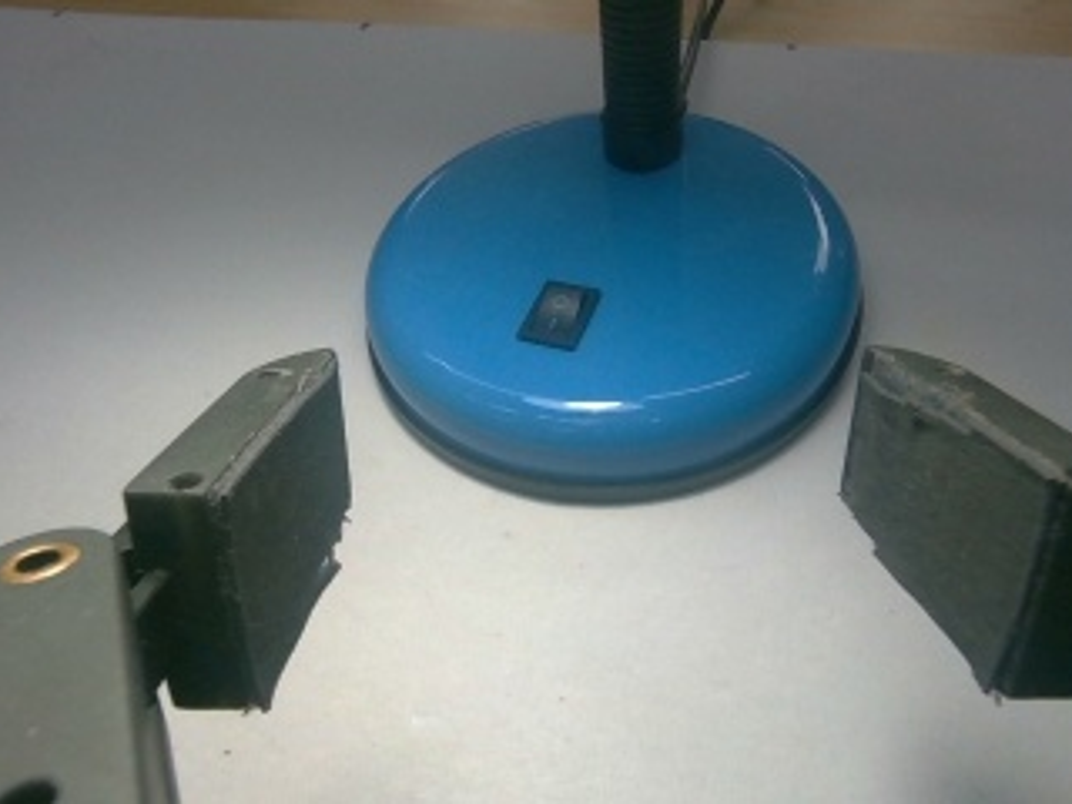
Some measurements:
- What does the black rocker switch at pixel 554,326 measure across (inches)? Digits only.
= 0.6
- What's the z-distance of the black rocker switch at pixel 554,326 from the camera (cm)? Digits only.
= 18.4
